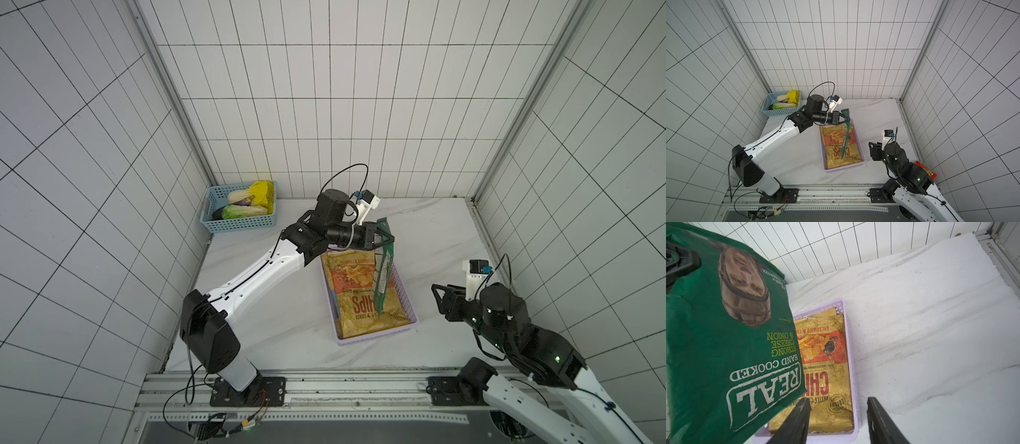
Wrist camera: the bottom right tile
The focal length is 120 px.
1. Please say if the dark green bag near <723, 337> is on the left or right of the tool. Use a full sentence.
With the gripper as reference, the dark green bag near <723, 337> sits to the left.
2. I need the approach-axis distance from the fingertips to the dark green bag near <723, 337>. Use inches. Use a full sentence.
The remaining forward travel before the fingers are even with the dark green bag near <723, 337> is 2.0 in.
